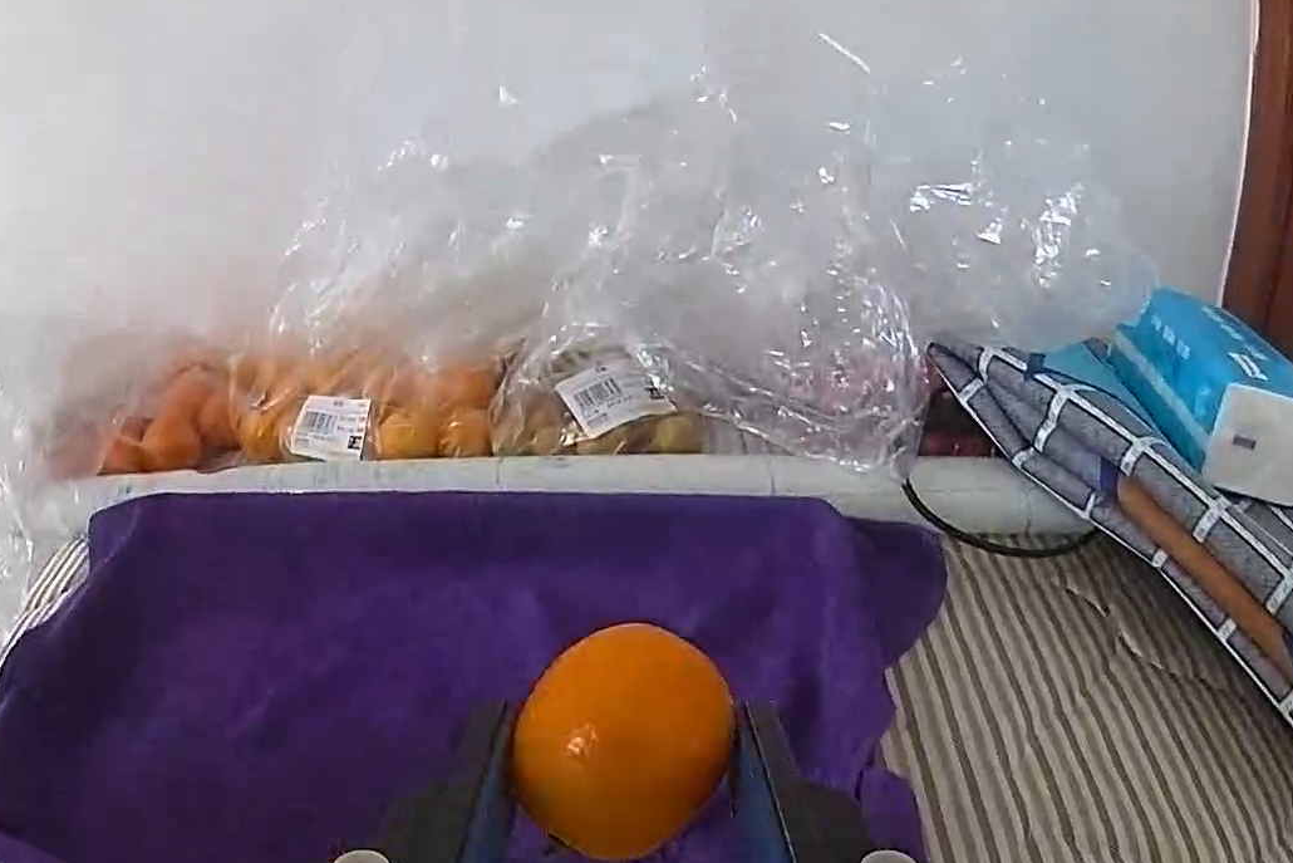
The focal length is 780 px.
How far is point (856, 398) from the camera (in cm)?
32.7
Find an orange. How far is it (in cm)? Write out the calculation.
Location: (625, 729)
Edges: (547, 833), (695, 648)
Apparent size = sqrt((695 - 547)**2 + (833 - 648)**2) = 237 px
Actual size ~ 3.5 cm
Distance = focal length * actual size / apparent size = 780 * 3.5 / 237 = 11.5 cm
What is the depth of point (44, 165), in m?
0.395
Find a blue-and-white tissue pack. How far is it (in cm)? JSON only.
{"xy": [1247, 417], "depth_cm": 27.5}
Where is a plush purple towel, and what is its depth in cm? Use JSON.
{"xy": [256, 672], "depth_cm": 29.5}
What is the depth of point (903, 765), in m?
0.251
